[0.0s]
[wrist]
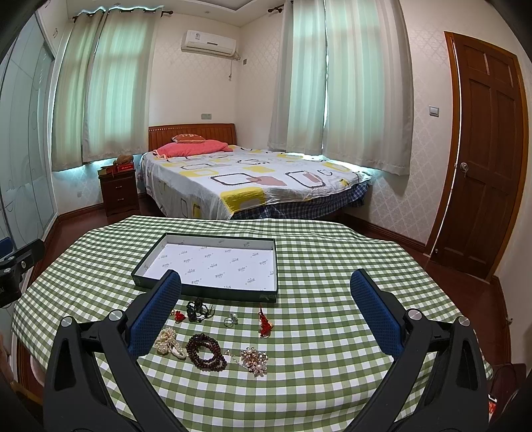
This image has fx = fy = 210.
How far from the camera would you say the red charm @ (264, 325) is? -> Seen from the camera, the red charm @ (264, 325) lies at a depth of 0.329 m.
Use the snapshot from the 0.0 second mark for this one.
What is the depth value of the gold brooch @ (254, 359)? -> The distance from the camera to the gold brooch @ (254, 359) comes out to 0.268 m.
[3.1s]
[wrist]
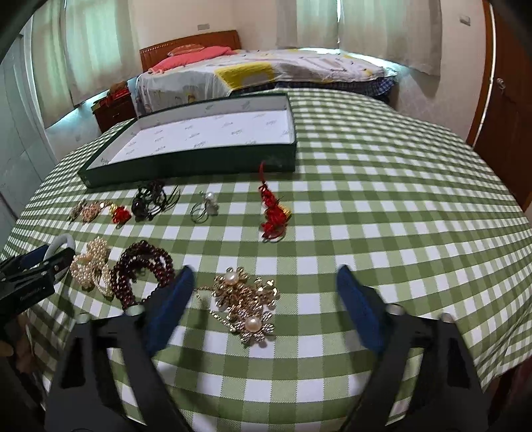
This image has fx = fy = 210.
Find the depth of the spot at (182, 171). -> The estimated depth of the spot at (182, 171) from the camera is 0.220 m.
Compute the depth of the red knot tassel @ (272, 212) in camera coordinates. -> Measured from the camera, the red knot tassel @ (272, 212) is 0.163 m away.
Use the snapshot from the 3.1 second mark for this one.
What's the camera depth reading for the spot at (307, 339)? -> The z-distance from the camera to the spot at (307, 339) is 0.106 m.
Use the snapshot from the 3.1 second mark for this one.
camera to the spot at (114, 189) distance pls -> The estimated depth of the spot at (114, 189) from the camera is 0.229 m.
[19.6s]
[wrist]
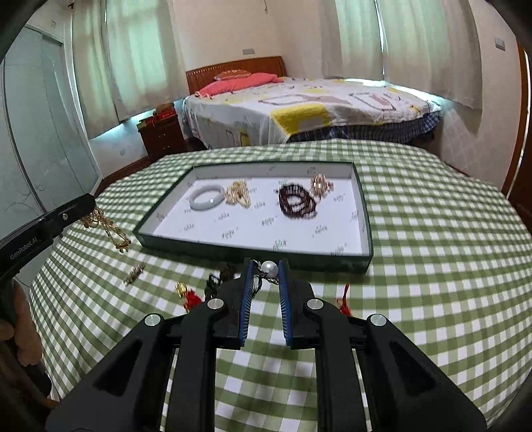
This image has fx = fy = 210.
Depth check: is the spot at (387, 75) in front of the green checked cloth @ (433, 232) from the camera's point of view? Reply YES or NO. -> NO
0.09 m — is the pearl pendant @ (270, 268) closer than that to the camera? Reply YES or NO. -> NO
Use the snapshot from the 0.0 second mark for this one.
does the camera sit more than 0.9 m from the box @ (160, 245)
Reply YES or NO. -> NO
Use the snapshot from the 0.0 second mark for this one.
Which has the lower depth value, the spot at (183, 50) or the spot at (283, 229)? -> Between the spot at (183, 50) and the spot at (283, 229), the lens is nearest to the spot at (283, 229).
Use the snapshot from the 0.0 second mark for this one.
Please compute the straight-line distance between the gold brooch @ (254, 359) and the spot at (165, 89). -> distance from the gold brooch @ (254, 359) to the spot at (165, 89) is roughly 3.020 m
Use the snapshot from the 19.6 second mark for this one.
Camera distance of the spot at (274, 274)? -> The spot at (274, 274) is at a depth of 0.122 m.
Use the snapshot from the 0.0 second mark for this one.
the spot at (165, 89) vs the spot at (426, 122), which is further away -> Measured from the camera, the farther of the spot at (165, 89) and the spot at (426, 122) is the spot at (165, 89).
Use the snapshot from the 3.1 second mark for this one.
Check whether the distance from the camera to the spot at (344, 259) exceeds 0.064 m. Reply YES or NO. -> YES
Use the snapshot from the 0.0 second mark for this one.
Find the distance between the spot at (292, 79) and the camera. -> The spot at (292, 79) is at a depth of 1.912 m.
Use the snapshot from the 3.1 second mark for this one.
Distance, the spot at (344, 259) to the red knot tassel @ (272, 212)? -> The 3D distance between the spot at (344, 259) and the red knot tassel @ (272, 212) comes to 0.066 m.
